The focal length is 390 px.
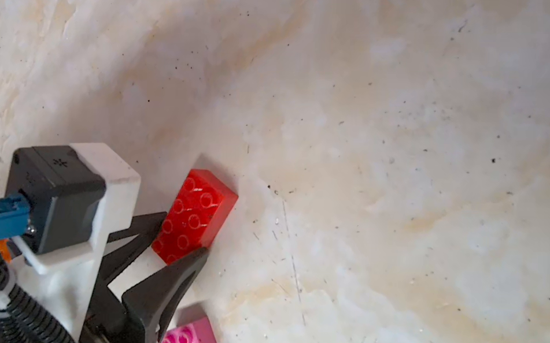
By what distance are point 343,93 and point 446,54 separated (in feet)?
0.159

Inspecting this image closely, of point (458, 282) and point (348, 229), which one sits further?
point (348, 229)

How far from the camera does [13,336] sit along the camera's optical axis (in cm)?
13.9

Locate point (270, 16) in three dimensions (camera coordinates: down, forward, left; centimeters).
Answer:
(-9.0, 26.2, 0.6)

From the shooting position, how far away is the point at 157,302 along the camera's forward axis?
0.202 m

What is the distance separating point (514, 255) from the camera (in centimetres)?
20.9

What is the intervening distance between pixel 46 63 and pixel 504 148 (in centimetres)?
36.6

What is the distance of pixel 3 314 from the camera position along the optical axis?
129mm

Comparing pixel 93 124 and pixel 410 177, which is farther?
pixel 93 124

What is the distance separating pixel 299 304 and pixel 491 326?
90 millimetres

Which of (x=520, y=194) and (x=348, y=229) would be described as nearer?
(x=520, y=194)

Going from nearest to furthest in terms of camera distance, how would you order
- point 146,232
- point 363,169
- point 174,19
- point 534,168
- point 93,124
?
1. point 534,168
2. point 363,169
3. point 146,232
4. point 174,19
5. point 93,124

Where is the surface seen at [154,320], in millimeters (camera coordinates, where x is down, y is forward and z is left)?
(76, 199, 65)

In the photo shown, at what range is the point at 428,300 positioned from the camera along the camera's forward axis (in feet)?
0.723

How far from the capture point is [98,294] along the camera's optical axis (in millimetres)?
188

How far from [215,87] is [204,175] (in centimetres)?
5.9

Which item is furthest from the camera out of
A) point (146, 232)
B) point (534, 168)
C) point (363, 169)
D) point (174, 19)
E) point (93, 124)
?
point (93, 124)

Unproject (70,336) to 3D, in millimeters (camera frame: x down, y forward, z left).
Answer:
(67, 147, 87)

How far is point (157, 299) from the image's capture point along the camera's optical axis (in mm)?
203

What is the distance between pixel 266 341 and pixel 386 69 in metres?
0.164

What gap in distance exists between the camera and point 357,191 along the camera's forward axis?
0.236 m

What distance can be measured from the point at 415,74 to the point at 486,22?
0.033 meters

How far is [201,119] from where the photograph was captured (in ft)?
0.910
